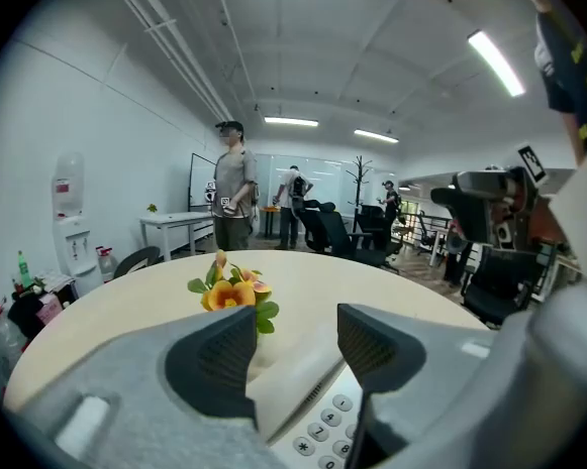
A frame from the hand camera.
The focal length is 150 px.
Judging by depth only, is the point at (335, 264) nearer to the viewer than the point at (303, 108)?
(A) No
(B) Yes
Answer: (B) Yes
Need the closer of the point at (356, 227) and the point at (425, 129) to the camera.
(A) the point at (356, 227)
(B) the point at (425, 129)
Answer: (A) the point at (356, 227)
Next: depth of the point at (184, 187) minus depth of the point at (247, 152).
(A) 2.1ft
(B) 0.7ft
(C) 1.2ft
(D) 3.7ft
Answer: (D) 3.7ft
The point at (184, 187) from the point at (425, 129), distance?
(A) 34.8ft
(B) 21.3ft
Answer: (B) 21.3ft
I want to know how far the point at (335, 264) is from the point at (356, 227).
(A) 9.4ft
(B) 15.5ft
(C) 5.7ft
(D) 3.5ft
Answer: (C) 5.7ft
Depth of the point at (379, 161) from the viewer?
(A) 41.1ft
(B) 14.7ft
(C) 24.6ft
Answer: (B) 14.7ft
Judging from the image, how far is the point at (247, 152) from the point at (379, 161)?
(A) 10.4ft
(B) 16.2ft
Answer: (B) 16.2ft
